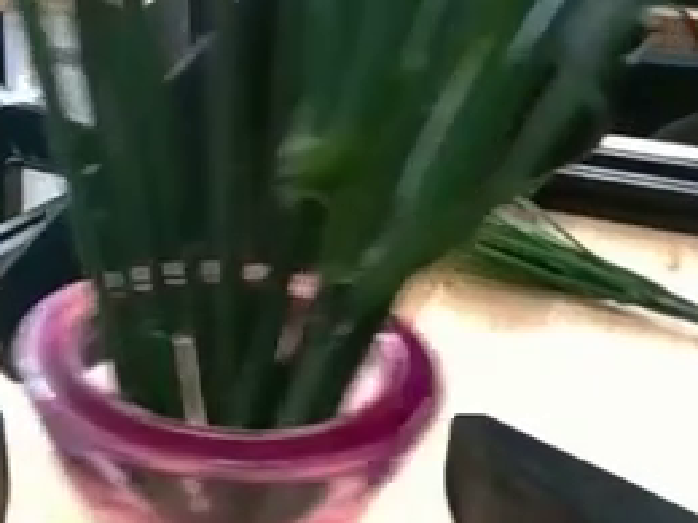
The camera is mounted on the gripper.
The depth gap between the point at (138,333) and the farther point at (634,430) is 8.4 in.
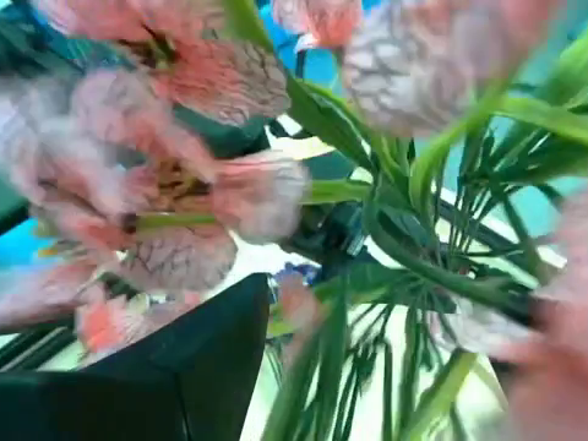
The depth gap between the point at (43,420) and the farther point at (196,402) is 1.1 in.
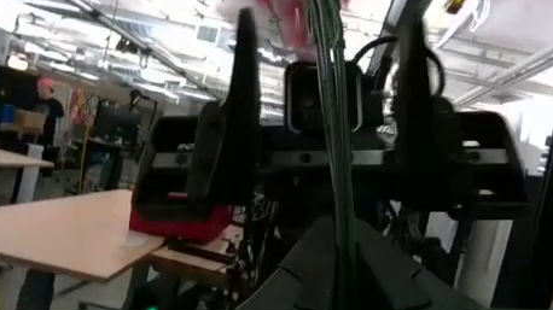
The depth gap between the point at (319,255) and the farther point at (440,18) is 122.0 in.
